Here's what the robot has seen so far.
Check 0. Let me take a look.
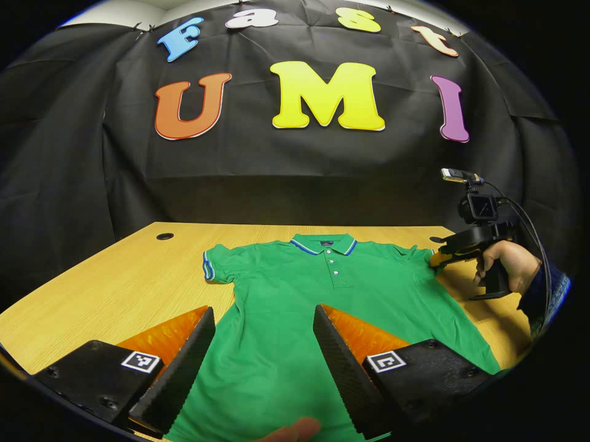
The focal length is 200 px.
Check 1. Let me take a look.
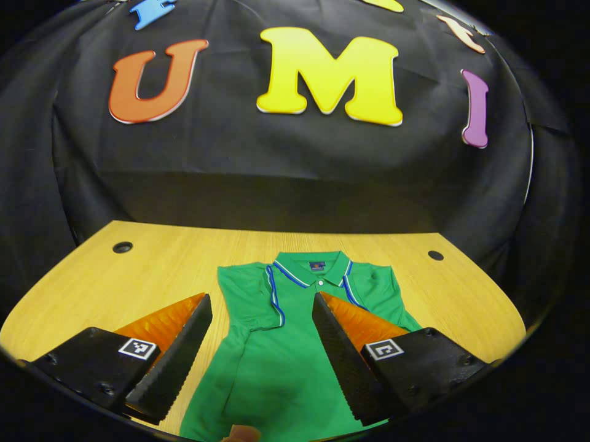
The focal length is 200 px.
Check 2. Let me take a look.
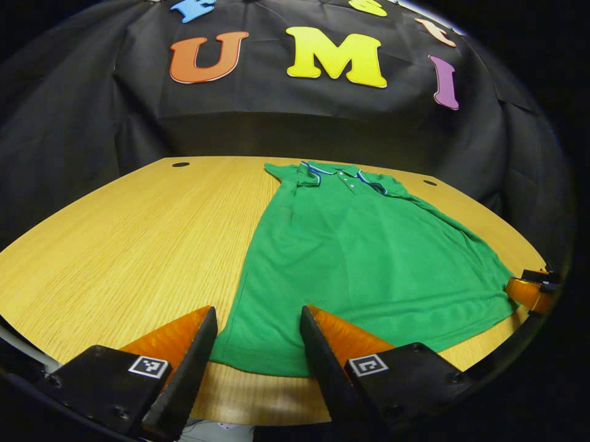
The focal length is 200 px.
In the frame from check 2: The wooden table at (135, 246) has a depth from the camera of 17 cm.
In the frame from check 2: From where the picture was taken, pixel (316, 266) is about 18 cm away.
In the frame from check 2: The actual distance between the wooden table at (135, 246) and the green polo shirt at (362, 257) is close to 25 cm.
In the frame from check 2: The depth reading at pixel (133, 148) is 52 cm.
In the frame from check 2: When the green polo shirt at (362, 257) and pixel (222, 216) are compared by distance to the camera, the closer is the green polo shirt at (362, 257).
